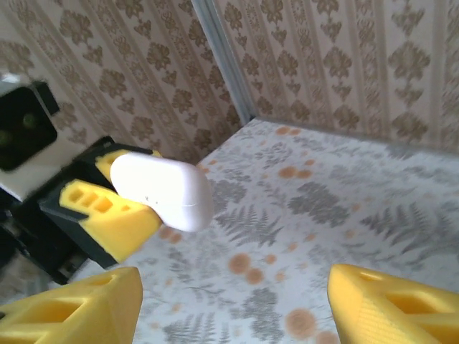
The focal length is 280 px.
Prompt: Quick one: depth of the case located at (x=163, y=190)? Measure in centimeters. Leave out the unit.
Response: 14.1

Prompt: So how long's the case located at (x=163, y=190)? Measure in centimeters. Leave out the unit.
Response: 6.0

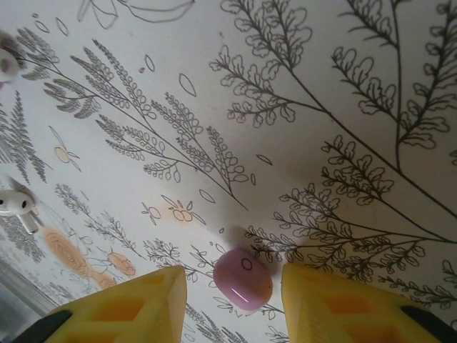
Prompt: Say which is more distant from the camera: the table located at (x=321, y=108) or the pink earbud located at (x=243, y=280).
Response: pink earbud

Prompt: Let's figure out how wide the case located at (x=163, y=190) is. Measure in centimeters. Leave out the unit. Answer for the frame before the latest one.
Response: 2.9

